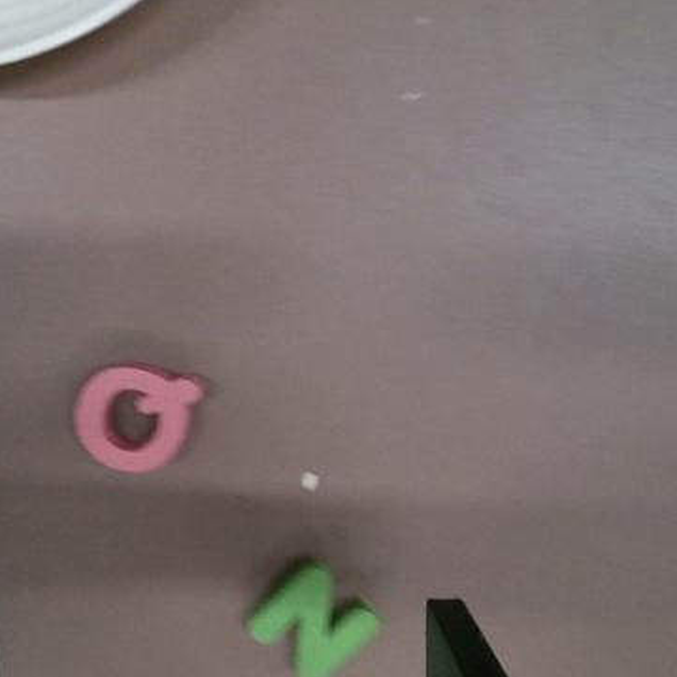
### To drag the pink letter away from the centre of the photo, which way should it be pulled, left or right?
left

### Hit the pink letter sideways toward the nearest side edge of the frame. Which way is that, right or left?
left

